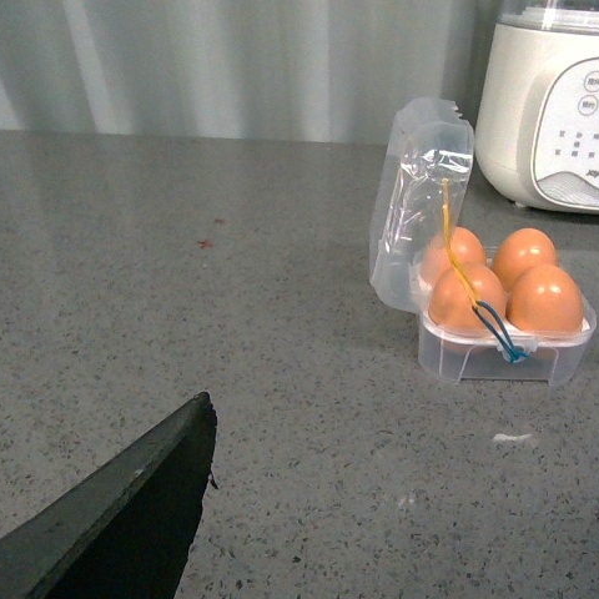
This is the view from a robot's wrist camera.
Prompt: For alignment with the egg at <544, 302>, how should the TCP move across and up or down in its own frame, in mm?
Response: 83mm to the right, then 62mm down

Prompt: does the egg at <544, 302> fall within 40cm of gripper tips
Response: yes

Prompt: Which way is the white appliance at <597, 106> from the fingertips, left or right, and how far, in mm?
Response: 184mm to the right

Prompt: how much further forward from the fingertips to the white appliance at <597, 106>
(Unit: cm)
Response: approx. 37.6cm

